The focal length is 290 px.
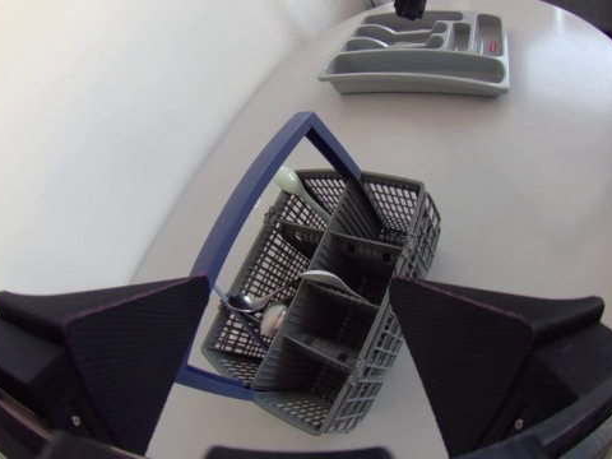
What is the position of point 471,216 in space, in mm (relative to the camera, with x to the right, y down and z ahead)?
(198, -13, 307)

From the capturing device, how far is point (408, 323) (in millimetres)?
96

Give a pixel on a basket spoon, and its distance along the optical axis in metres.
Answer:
(245,304), 0.261 metres

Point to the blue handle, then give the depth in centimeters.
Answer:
(235, 223), 16.6 centimeters

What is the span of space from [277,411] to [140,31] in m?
0.743

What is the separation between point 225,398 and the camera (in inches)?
13.67

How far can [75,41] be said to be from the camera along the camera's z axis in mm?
362

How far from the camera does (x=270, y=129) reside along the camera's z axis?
60.3 centimetres

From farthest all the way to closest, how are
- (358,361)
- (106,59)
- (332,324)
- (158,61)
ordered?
1. (158,61)
2. (106,59)
3. (332,324)
4. (358,361)

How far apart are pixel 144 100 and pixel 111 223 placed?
0.964 feet

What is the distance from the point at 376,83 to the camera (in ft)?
1.510

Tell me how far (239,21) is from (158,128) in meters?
0.388

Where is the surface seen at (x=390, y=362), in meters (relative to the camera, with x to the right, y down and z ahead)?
(0.078, 0.124, 0.240)

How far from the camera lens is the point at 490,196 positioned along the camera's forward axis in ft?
0.992

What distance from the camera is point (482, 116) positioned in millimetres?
354

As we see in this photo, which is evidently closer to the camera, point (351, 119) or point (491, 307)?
point (491, 307)

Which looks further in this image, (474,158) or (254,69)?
(254,69)

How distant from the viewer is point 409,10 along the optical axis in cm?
30.8

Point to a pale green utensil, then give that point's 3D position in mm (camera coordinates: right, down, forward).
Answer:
(287, 181), at (-19, -50, 300)

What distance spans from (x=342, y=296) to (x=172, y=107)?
611 mm
